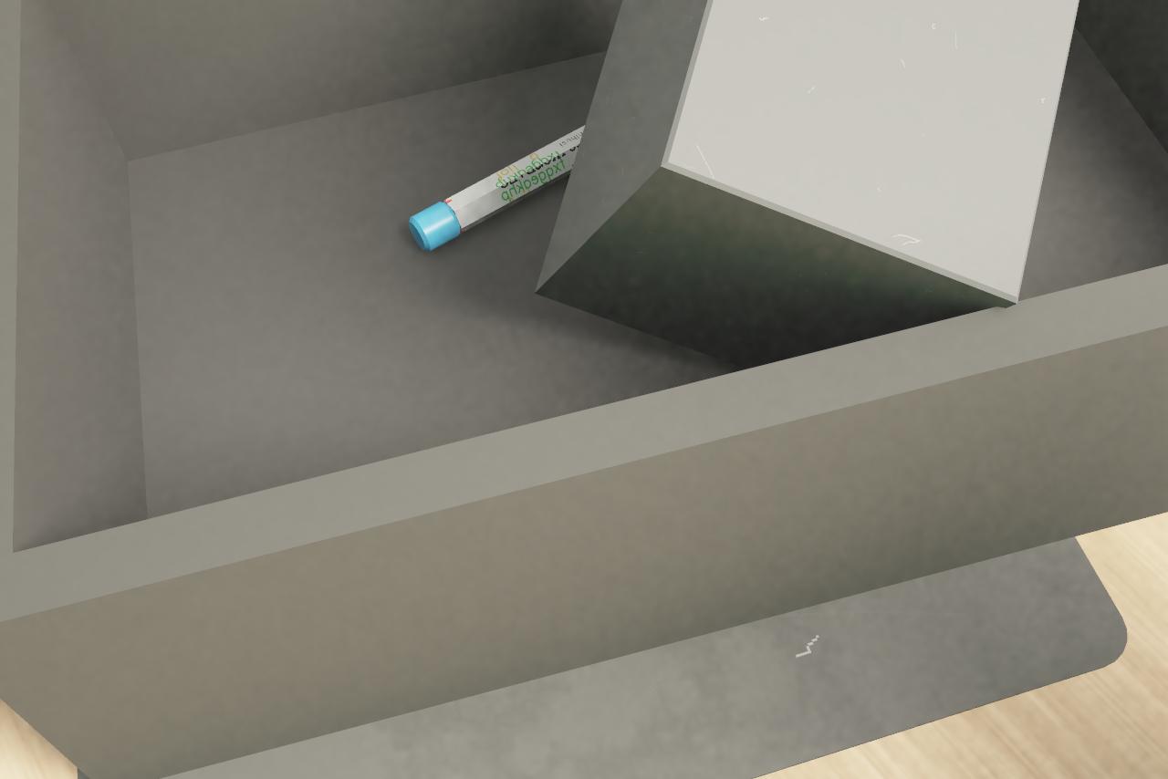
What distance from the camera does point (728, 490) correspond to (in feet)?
0.794

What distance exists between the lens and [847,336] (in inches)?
10.84

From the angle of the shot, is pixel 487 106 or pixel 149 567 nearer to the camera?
pixel 149 567

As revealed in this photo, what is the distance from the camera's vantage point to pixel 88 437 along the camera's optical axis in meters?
0.284

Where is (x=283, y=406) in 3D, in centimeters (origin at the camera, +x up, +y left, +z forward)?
(-0.4, 7.4, 33.0)

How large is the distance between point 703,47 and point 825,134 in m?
0.026

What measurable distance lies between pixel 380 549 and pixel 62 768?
10.7cm

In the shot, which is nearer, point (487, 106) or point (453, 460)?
point (453, 460)

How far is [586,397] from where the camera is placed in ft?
1.062

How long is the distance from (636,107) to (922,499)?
9.5cm

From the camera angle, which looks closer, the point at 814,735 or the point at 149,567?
the point at 149,567

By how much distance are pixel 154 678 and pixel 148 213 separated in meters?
0.169

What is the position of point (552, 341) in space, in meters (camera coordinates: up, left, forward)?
(0.012, 0.008, 0.335)

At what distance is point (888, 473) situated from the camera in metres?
0.251

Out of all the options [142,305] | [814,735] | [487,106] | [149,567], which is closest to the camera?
[149,567]

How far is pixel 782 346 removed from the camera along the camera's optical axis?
0.961ft

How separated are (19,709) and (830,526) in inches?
6.13

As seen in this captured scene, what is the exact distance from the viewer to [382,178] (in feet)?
1.225

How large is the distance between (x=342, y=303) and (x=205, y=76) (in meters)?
0.080

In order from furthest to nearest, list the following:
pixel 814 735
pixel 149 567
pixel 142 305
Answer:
pixel 142 305, pixel 814 735, pixel 149 567

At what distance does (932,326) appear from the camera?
0.238 meters

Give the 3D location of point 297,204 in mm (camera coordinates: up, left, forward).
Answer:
(51, 79, 370)

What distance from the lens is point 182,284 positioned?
35.7cm
